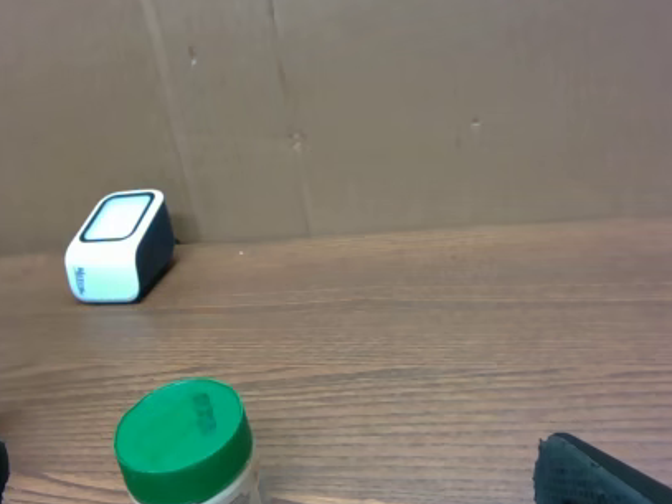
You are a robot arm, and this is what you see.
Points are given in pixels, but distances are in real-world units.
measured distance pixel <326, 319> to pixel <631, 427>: 24 cm
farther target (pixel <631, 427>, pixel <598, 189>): pixel <598, 189>
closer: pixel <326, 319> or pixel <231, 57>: pixel <326, 319>
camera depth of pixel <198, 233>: 69 cm
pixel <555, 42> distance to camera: 53 cm
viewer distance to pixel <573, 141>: 57 cm
